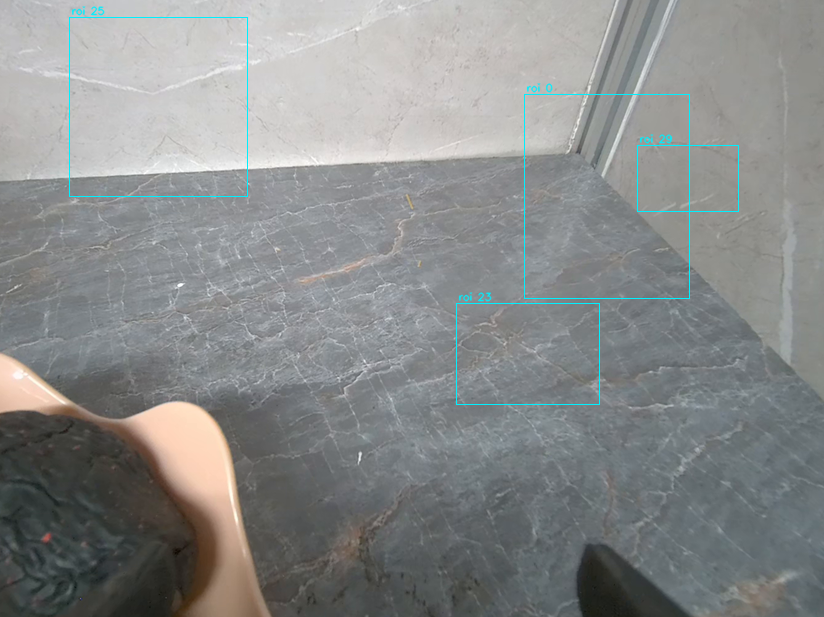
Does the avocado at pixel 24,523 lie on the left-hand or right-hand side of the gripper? Left
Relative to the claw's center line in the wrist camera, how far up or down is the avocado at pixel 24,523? Up by 3mm
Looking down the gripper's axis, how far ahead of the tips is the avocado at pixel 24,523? Approx. 6mm
